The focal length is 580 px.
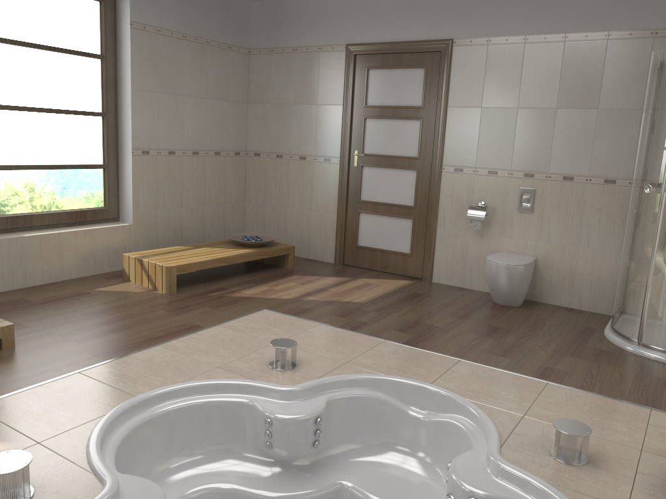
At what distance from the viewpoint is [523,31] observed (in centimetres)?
459

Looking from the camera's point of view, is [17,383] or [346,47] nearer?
[17,383]

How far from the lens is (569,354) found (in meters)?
3.60

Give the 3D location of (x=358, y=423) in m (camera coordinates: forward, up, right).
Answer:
(3.03, -0.92, 0.14)

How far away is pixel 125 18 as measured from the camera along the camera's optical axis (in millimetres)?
4877

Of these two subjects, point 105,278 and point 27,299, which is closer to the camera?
point 27,299

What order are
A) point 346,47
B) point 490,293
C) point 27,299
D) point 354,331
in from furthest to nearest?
point 346,47, point 490,293, point 27,299, point 354,331

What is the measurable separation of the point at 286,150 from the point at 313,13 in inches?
53.4

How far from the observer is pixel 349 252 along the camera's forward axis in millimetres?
5775

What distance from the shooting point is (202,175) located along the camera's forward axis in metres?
5.81

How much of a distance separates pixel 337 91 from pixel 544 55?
1.93 metres

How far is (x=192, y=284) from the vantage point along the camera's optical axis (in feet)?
15.6

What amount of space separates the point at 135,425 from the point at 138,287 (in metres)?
2.19

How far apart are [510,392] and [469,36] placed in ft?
10.3

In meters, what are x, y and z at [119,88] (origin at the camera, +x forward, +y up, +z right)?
(5.04, 1.41, -1.87)

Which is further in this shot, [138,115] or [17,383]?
[138,115]

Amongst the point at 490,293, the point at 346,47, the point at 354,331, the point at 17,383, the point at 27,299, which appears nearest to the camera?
the point at 17,383

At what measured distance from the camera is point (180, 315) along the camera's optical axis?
3960 mm

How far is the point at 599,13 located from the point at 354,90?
2.17 metres

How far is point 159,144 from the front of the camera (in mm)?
5303

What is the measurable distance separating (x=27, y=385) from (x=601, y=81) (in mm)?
4280

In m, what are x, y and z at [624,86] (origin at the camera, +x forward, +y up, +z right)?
(4.26, 1.20, 2.15)

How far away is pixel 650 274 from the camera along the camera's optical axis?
3603 millimetres
